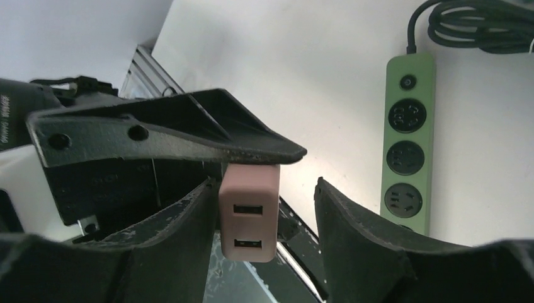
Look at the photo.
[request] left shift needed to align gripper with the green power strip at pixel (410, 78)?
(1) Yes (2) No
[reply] (2)
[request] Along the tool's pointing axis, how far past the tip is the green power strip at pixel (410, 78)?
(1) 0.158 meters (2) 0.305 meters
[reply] (1)
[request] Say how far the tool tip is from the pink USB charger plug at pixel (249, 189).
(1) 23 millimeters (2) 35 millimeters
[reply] (2)
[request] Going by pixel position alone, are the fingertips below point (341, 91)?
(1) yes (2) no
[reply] (1)
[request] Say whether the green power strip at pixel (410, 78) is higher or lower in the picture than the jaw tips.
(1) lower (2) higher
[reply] (2)
